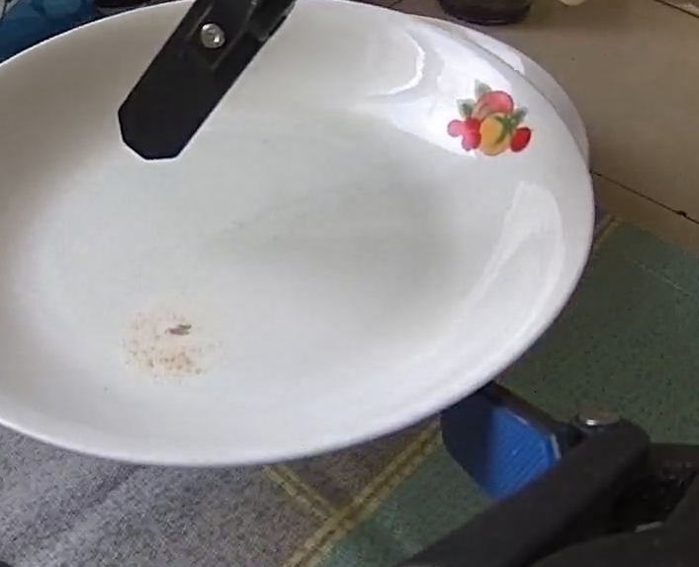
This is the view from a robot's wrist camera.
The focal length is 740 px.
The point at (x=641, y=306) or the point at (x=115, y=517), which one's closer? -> point at (x=115, y=517)
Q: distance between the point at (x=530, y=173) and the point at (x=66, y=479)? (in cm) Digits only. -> 16.4
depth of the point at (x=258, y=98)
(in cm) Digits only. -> 21.4
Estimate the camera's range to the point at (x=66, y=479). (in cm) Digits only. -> 21.7
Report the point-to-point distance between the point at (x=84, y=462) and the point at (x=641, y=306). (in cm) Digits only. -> 20.9
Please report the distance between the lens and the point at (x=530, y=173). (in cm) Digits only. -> 16.9
